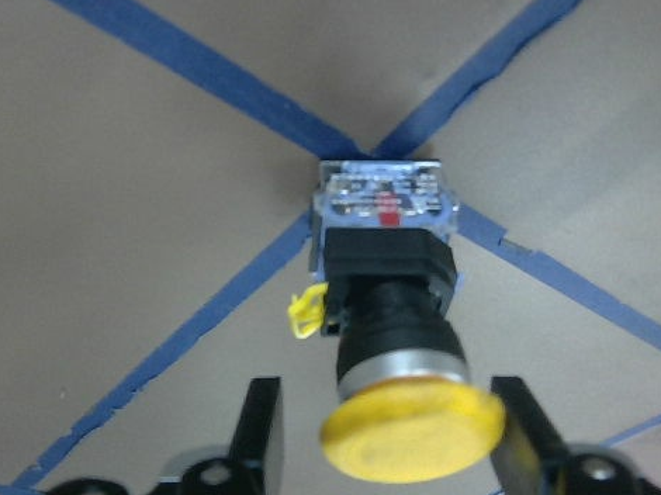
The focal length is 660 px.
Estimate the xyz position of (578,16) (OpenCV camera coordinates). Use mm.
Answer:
(57, -53, 151)

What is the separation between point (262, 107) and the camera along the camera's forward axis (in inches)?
6.28

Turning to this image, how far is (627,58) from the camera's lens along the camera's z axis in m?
0.161

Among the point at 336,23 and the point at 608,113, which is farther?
the point at 608,113

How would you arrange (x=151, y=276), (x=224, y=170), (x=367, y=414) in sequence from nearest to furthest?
(x=367, y=414) → (x=224, y=170) → (x=151, y=276)

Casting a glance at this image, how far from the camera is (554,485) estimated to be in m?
0.111

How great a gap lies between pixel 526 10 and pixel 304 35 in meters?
0.051

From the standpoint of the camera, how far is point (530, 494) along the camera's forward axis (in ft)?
0.392

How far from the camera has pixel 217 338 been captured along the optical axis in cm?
23.1

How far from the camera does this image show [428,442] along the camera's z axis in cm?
13.2

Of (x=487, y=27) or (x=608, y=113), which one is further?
(x=608, y=113)

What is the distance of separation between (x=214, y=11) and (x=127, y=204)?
2.46 inches

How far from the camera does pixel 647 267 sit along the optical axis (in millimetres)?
230

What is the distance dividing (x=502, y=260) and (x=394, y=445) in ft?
0.338

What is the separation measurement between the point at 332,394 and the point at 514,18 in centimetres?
17.2

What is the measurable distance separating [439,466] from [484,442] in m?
0.012

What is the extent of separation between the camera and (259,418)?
0.428 ft

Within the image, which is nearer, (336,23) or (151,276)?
(336,23)

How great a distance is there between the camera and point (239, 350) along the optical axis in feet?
0.782

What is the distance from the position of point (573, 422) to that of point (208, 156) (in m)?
0.242

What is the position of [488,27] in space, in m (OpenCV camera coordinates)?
(0.036, -0.050, 0.150)

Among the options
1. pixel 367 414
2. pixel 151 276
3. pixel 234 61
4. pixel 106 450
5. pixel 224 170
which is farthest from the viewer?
pixel 106 450

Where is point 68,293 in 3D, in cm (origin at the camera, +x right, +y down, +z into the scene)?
(-8.0, 1.4, 20.3)
